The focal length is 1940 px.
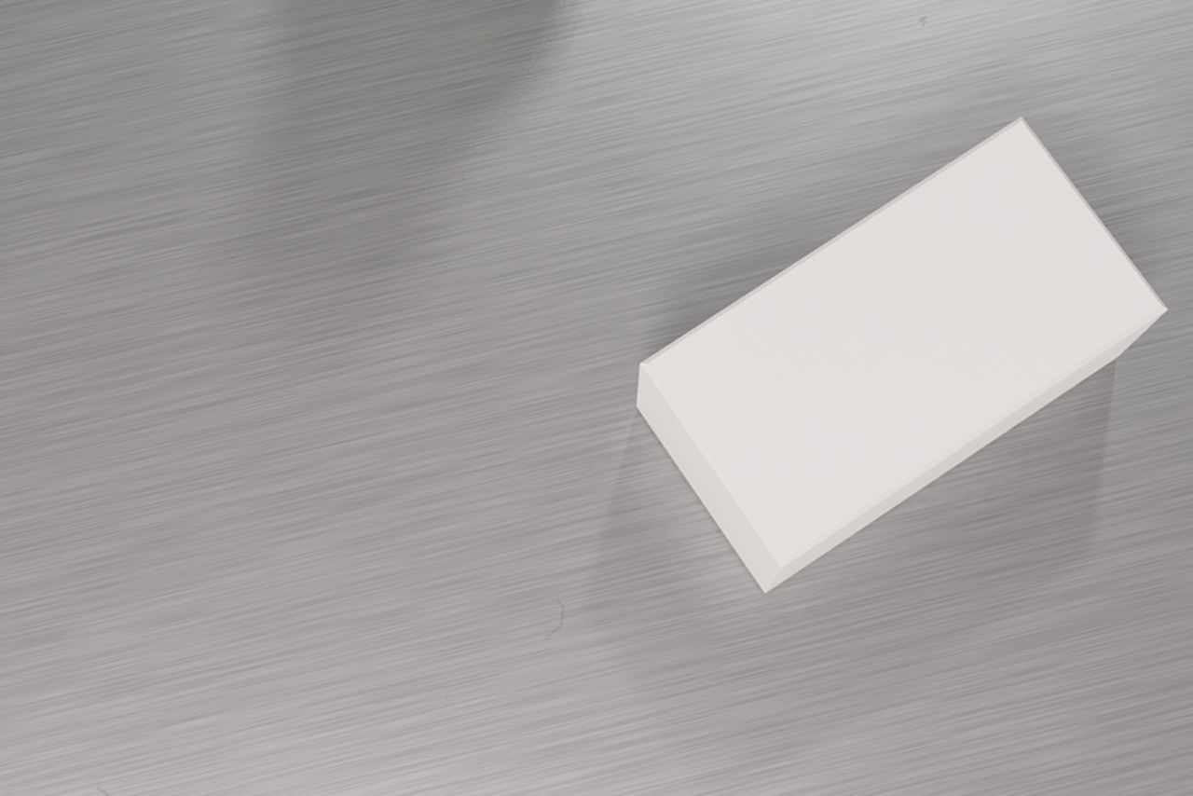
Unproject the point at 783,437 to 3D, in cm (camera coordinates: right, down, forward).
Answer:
(2.9, 0.6, 30.2)

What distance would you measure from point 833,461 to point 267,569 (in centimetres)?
9.9

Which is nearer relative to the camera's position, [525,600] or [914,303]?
[914,303]

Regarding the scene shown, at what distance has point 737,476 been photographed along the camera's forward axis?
11.85 inches

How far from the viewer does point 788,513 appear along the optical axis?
11.80 inches

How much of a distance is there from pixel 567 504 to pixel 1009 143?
95mm

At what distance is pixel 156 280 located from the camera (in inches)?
13.45

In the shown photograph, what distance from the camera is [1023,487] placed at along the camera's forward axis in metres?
0.333

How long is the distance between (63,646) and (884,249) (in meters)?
0.152

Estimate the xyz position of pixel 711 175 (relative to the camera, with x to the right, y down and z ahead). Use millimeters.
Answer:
(20, -40, 346)

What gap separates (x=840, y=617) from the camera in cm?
32.8

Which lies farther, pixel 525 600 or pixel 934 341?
pixel 525 600

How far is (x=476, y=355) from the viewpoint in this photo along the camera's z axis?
33.9 cm

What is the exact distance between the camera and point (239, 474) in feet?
1.095

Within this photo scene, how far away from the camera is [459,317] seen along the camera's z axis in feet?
1.116

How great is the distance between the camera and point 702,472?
31.3 cm

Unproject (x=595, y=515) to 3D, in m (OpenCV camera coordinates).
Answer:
(0.000, 0.020, 0.332)

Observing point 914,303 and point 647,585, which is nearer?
point 914,303

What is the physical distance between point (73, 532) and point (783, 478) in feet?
0.402

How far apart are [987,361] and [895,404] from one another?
0.054 ft

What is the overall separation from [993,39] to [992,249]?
0.060 metres
